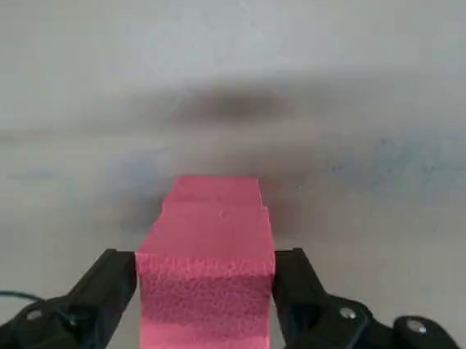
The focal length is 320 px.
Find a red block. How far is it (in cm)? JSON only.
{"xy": [187, 297], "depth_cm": 12.9}
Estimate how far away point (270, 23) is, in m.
0.225
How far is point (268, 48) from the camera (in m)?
0.229
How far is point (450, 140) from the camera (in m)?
0.241
